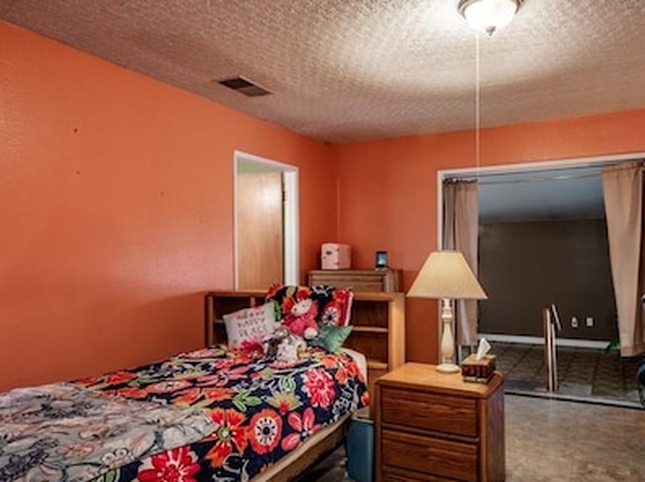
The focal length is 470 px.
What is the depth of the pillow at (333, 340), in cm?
297.7
